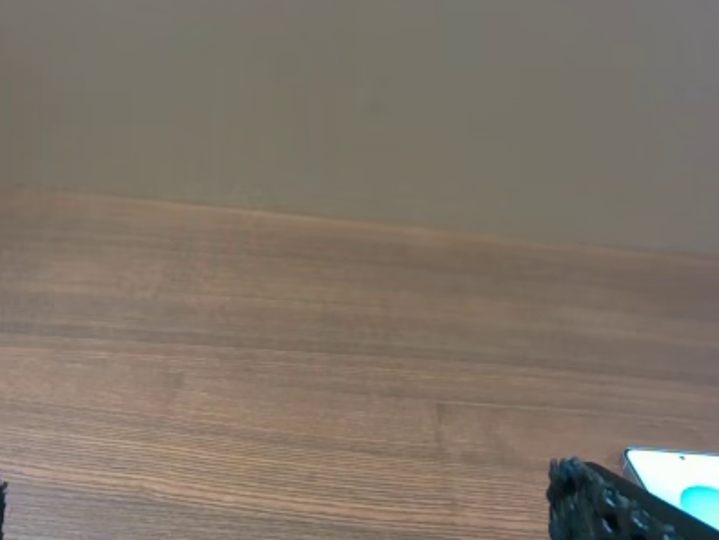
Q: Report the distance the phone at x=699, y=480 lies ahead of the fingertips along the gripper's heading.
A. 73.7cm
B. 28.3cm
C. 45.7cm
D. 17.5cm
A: D
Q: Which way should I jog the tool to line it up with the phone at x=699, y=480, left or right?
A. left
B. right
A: B
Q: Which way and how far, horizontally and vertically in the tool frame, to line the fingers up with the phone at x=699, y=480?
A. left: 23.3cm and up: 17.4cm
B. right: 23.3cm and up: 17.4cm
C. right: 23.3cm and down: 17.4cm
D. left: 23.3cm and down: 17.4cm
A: C
